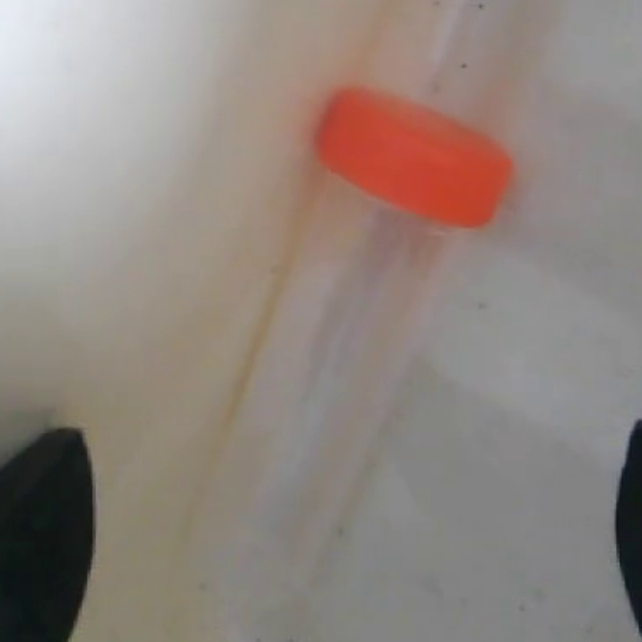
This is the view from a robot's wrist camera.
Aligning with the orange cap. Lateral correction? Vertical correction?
10 mm right, then 40 mm up
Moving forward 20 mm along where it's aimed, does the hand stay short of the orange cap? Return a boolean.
true
